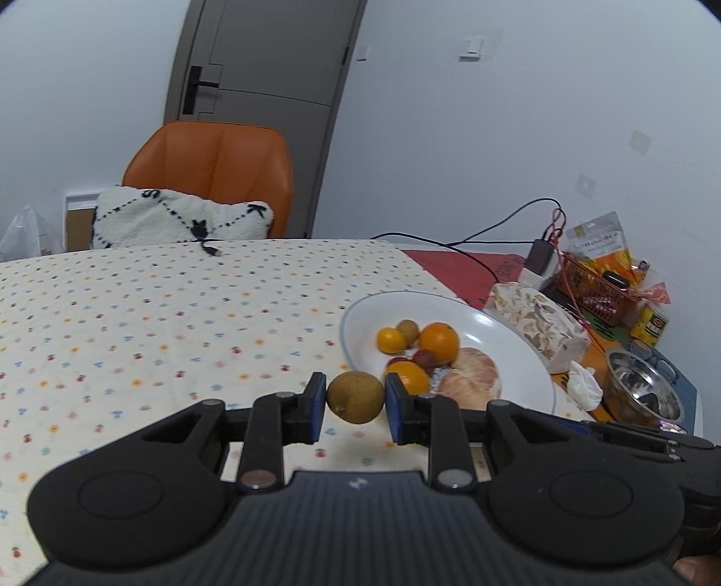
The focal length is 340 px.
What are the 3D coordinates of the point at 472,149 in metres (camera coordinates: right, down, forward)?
(0.371, -0.485, 0.954)

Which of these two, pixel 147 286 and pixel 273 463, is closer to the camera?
pixel 273 463

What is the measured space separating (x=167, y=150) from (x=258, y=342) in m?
0.736

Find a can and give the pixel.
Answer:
[649, 320]

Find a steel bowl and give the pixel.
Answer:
(642, 388)

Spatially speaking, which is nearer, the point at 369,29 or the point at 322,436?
the point at 322,436

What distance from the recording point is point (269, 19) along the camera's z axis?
44.00 inches

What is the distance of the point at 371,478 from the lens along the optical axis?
0.060 meters

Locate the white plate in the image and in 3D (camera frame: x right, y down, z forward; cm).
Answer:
(514,368), at (15.8, 6.8, 30.6)

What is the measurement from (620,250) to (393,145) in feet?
3.193

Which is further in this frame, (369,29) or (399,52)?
(369,29)

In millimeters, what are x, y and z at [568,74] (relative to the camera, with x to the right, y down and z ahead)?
(577, -621, 620)

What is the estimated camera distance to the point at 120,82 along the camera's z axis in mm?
944

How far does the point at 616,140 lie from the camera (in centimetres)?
56.5

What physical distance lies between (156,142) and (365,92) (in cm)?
105.1

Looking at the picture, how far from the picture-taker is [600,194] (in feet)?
2.094

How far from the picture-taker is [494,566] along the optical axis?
36 mm

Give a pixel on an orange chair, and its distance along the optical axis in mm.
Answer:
(212, 176), 798 mm

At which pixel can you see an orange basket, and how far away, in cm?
[595, 284], 57.9 cm

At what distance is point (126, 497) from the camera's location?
0.145 feet

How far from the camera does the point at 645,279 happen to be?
0.552 meters

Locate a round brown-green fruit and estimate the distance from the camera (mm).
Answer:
[355,397], 133 mm

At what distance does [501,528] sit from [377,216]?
1413 millimetres
